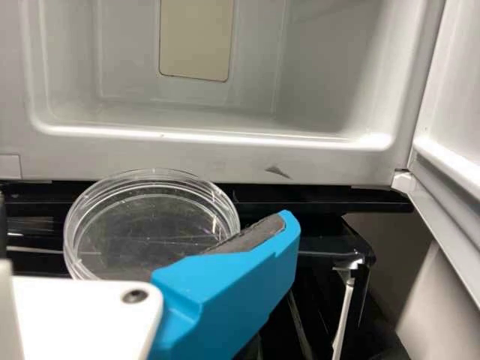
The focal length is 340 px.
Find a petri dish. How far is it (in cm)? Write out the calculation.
Position in the image: (139, 220)
Opposite edges: (65, 262), (211, 183)
Span in pixels = √((211 - 65)² + (262 - 183)²) = 166 px
Actual span ≈ 9.6 cm
Depth = focal length × actual span / span in pixels = 340 × 9.6 / 166 = 19.7 cm
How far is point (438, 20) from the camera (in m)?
0.246
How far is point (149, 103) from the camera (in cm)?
48.2
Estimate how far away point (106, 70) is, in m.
0.457
